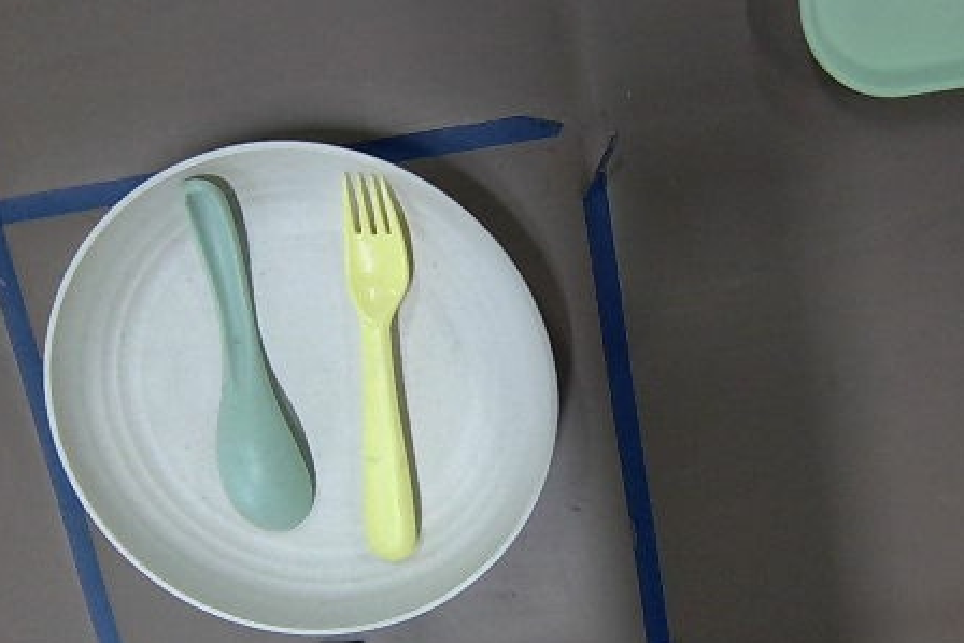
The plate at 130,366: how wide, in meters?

0.201

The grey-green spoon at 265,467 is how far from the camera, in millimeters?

417

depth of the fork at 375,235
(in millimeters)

392

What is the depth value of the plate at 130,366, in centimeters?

41.5

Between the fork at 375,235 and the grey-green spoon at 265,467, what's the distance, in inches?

4.3

